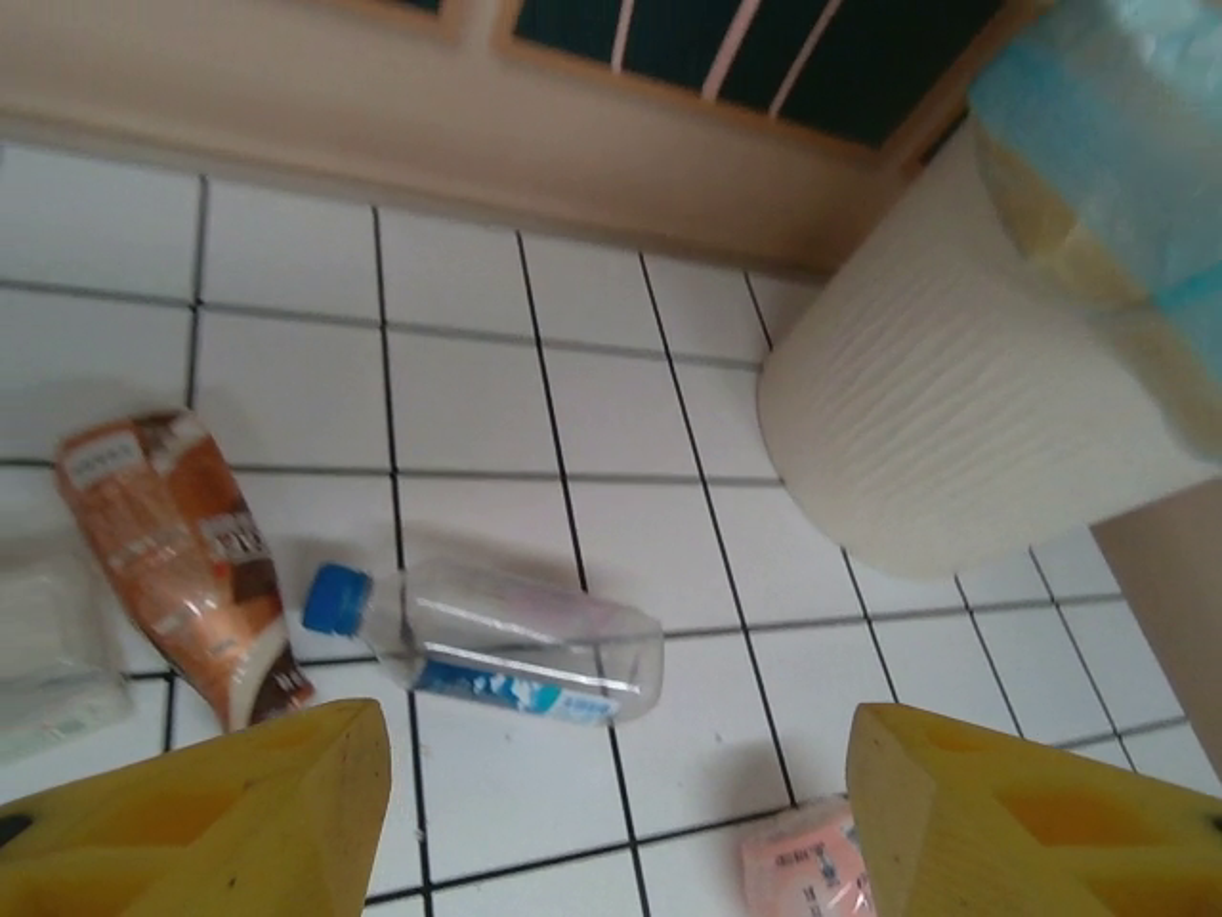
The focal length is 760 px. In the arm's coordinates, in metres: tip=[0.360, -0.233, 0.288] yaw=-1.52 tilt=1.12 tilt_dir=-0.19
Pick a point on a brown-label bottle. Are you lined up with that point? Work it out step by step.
Brown-label bottle: at (172, 554)
Spot straight below the gripper: (315, 899)
Offset right in the image ≈ -0.084 m
Offset up in the image ≈ 0.108 m
Image right, in the arm's axes = (cos(yaw), sin(yaw)) = (cos(-1.52), sin(-1.52)) = (0.051, -0.999)
Image up, in the arm's axes = (-sin(yaw), cos(yaw)) = (0.999, 0.051)
Move = offset right × image right + offset up × image up = -0.084 × (0.051, -0.999) + 0.108 × (0.999, 0.051) = (0.104, 0.089) m
Target = tip + move = (0.360, -0.233) + (0.104, 0.089) = (0.464, -0.144) m
Distance to move = √(0.104² + 0.089²) = 0.137 m
Lined up (within 0.02 m)? 0.137 ≥ 0.02, so no
